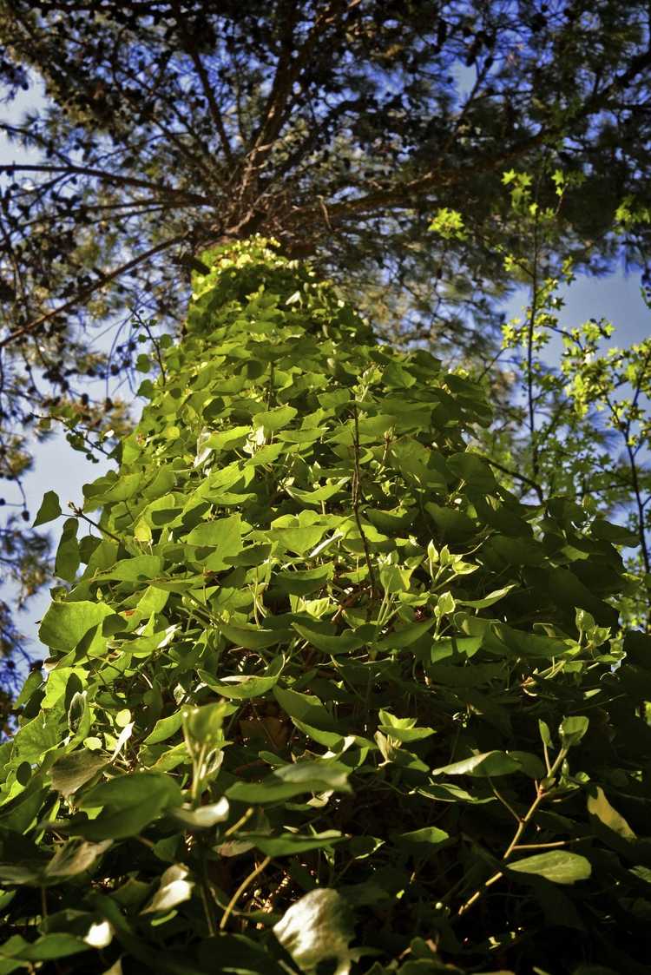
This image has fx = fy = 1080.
Please tell me the depth of the thin twig at 357,498 as seen from the camera. Report lengths in centimeters.
Answer:
Looks like 112.4 cm.
please estimate depth for the ivy leaf at 555,866
Report lengths in centimeters.
Answer:
About 80.6 cm from the camera.
How far back from the lens is the leaf stem at 242,891, in centimeters?
Answer:
Around 79.1 cm.
how far away is the small branch fork at 518,832 from the camera in this shot
Report lengths in centimeters.
Answer:
Roughly 83.8 cm.
